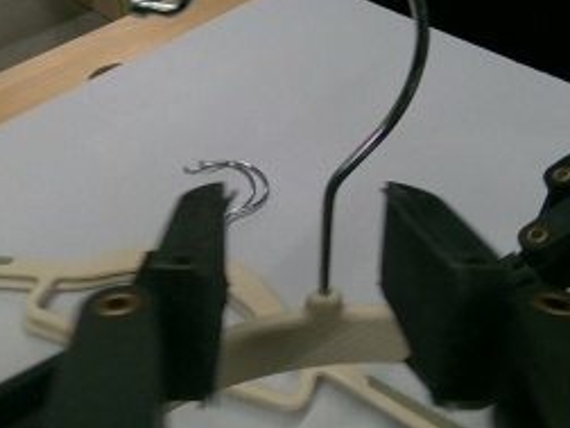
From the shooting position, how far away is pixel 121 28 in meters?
0.481

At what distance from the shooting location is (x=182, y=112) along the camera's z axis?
372 millimetres

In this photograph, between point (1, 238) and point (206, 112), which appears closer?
point (1, 238)

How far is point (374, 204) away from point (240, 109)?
13.1cm

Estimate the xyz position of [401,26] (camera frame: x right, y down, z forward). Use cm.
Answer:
(11.2, -18.2, 47.4)

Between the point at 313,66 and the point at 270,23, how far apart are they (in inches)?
3.12

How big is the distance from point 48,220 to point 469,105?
325 millimetres

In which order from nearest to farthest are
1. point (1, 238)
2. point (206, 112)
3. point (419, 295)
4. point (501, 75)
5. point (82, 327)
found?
1. point (82, 327)
2. point (419, 295)
3. point (1, 238)
4. point (206, 112)
5. point (501, 75)

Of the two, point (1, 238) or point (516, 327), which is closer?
point (516, 327)

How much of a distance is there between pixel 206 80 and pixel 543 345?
374mm

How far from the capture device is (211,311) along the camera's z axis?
7.8 centimetres

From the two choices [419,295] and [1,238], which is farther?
[1,238]

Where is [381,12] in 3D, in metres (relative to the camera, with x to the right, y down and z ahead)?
(0.096, -0.202, 0.490)

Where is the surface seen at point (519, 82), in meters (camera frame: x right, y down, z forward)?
(0.198, -0.112, 0.423)

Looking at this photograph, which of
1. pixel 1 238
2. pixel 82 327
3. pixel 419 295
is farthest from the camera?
pixel 1 238

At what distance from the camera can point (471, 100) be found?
402 mm

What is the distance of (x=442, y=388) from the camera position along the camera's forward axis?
0.084 meters

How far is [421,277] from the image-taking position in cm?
8.7

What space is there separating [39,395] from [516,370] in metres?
0.064

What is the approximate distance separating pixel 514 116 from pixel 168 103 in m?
0.272

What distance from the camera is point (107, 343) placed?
2.41 inches

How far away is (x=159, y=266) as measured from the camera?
0.244ft

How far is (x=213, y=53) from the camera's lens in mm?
427
